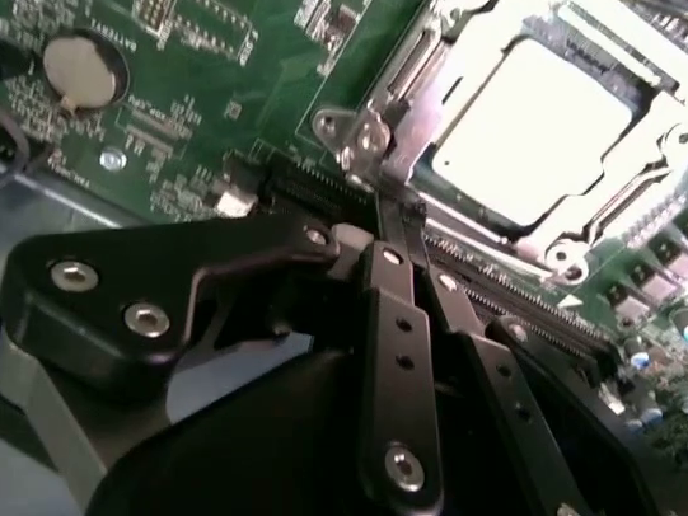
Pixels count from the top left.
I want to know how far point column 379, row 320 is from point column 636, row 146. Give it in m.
Roughly 0.094 m.
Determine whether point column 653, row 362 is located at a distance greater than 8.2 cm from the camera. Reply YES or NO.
YES
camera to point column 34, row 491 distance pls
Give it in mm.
I'd estimate 256 mm.
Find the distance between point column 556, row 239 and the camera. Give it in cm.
Around 15.4 cm.
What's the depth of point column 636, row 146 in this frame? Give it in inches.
Roughly 5.2 in.
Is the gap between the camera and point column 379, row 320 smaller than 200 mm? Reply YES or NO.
YES
